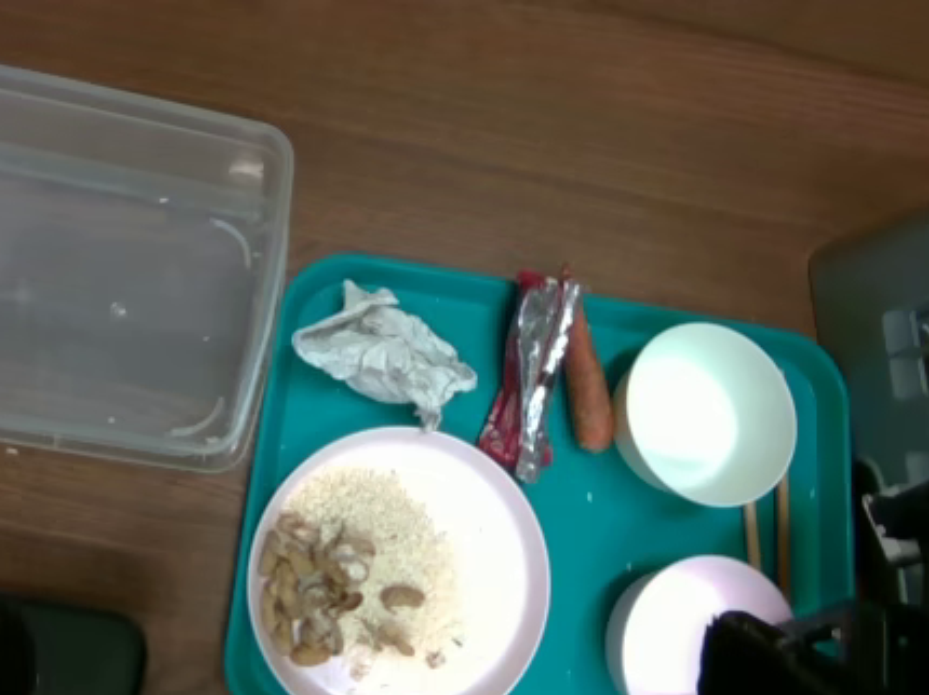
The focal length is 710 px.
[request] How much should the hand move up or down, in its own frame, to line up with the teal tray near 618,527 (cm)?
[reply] You'd move 21.9 cm down.
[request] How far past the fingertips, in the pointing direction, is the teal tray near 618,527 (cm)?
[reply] 31.3 cm.
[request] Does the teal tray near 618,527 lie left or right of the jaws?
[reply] Right for the teal tray near 618,527.
